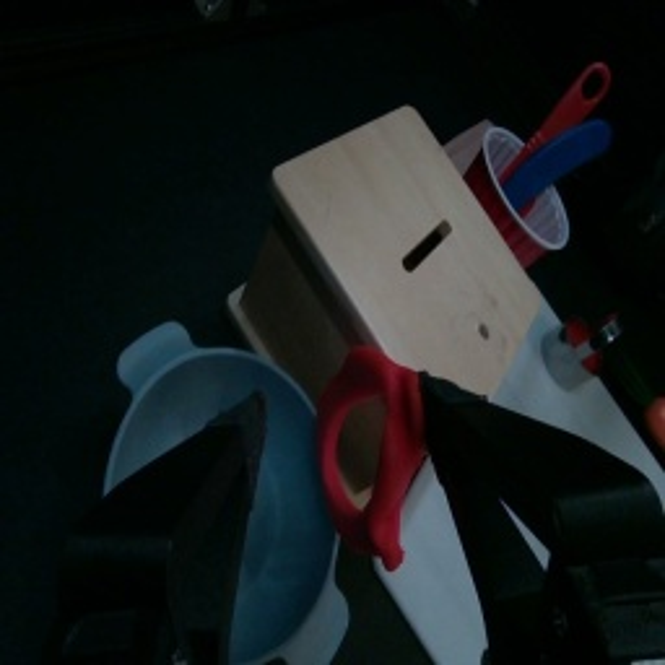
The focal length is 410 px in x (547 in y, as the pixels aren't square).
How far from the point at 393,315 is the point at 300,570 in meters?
0.117

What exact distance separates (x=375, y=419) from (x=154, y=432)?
0.398 ft

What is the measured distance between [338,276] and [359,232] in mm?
30

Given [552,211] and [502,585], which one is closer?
[502,585]

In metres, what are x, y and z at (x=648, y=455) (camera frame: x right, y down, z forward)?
(0.371, 0.104, 0.475)

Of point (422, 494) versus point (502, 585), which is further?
point (422, 494)

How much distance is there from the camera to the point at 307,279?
230mm

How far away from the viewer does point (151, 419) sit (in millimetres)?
209

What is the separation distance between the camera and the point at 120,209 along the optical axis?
0.286 metres

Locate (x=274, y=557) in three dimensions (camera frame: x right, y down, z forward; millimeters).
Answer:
(-36, 96, 236)

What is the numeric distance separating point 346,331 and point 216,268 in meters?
0.130

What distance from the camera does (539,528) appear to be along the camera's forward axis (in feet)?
0.258

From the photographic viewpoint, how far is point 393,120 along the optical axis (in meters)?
0.282

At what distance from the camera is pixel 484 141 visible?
33.3 cm

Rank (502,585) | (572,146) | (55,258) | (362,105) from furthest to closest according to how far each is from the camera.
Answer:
(362,105) > (572,146) > (55,258) > (502,585)

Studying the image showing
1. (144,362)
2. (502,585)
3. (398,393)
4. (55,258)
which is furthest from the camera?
(55,258)

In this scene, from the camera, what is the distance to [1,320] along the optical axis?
0.229 meters

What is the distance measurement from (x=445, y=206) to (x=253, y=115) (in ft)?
0.675

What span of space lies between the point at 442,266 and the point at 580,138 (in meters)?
0.186

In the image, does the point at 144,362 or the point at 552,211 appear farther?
the point at 552,211

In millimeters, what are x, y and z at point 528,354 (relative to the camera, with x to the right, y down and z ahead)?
(207, 13, 433)

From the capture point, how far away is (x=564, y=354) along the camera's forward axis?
426 millimetres

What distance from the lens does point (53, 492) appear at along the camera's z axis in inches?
8.38
